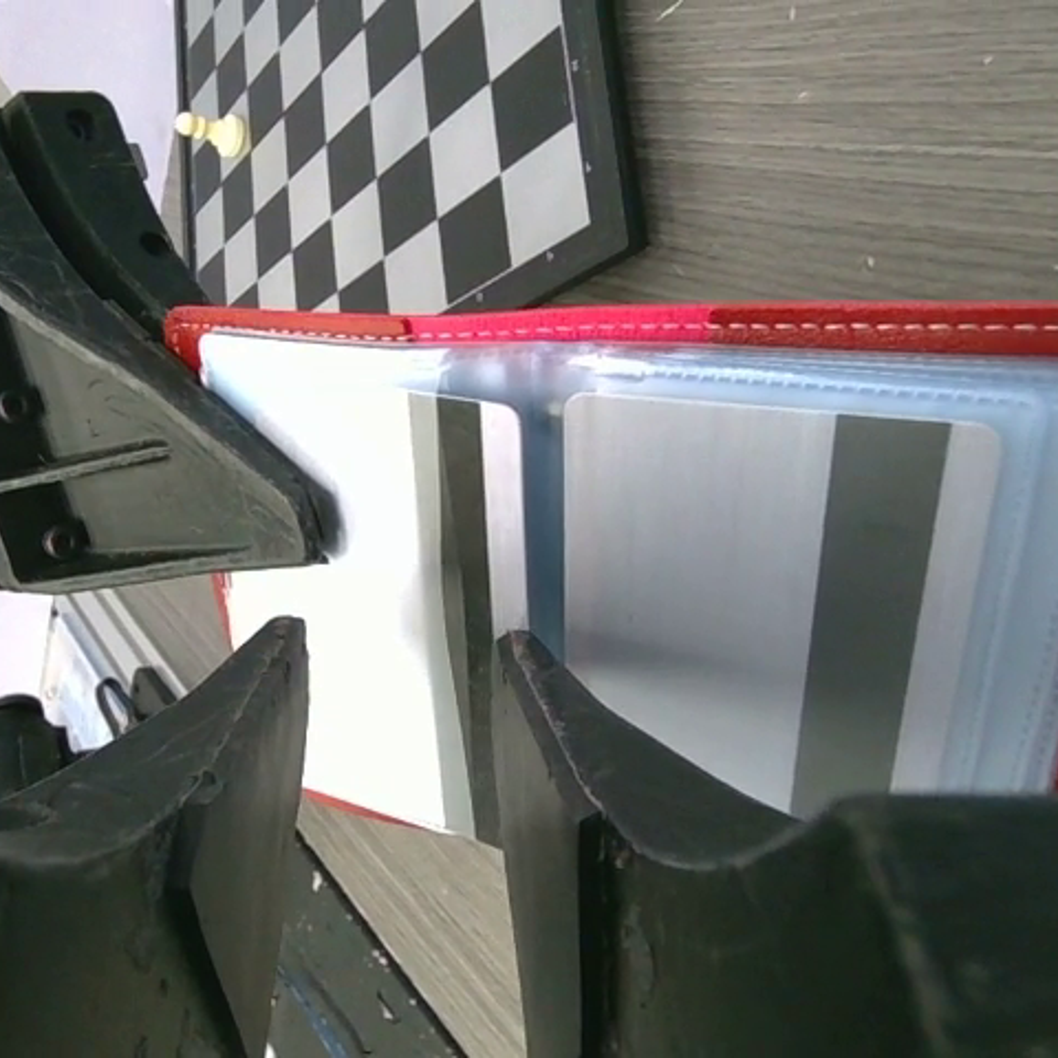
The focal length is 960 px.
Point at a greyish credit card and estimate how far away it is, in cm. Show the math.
Pixel: (779, 527)
Edge pixels: (565, 594), (971, 624)
Apparent size = sqrt((971 - 565)^2 + (624 - 594)^2) = 407 px
Physical size: about 5.3 cm
Depth = focal length * physical size / apparent size = 960 * 5.3 / 407 = 12.5 cm
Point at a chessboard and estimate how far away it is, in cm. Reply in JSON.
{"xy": [428, 192], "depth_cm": 36.2}
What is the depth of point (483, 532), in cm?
14.8
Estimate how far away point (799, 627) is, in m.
0.128
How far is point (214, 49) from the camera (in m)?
0.531
